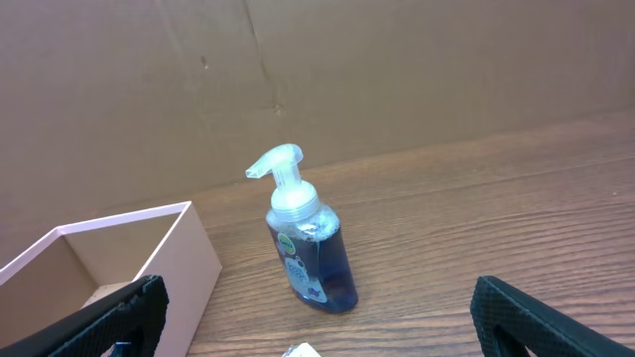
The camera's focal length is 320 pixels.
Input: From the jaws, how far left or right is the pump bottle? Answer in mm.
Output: Left by 7 millimeters.
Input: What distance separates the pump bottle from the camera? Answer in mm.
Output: 272 millimeters.
